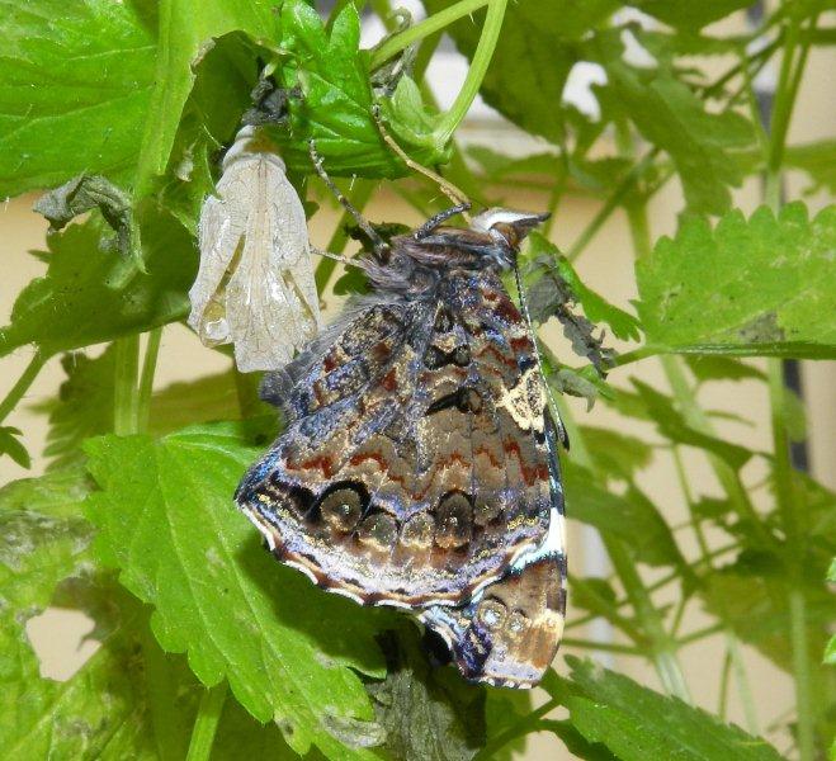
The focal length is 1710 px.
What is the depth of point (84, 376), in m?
0.19
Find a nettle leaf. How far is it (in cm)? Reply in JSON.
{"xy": [234, 587], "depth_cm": 14.1}
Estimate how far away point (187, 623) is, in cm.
13.6
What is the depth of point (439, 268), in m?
0.15
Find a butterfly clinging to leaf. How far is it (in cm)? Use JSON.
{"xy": [426, 453], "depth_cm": 14.6}
